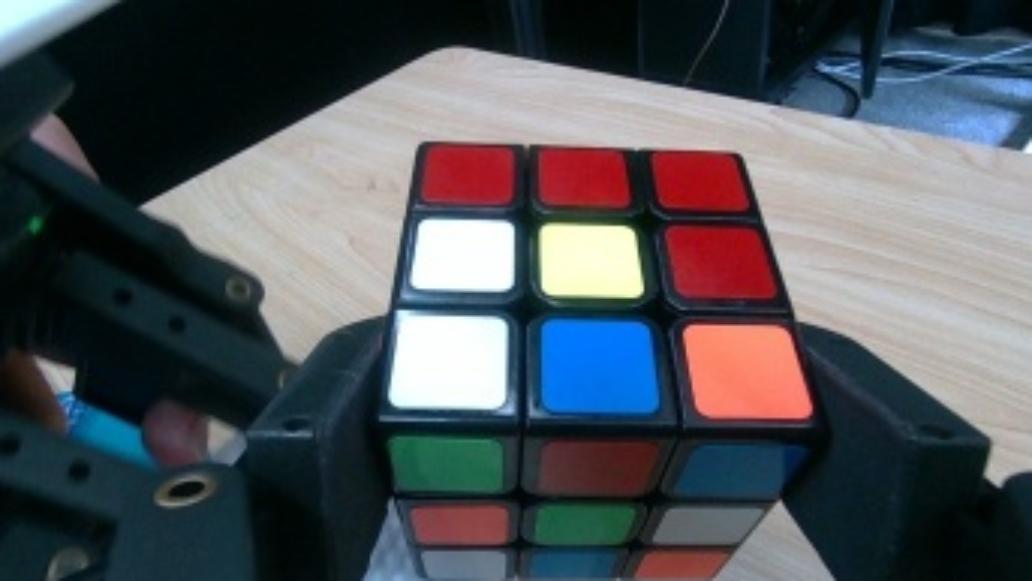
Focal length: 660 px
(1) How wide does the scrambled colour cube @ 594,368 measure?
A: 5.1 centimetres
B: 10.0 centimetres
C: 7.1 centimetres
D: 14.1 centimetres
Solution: A
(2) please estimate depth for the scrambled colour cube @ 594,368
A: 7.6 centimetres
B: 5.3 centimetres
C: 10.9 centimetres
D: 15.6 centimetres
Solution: A
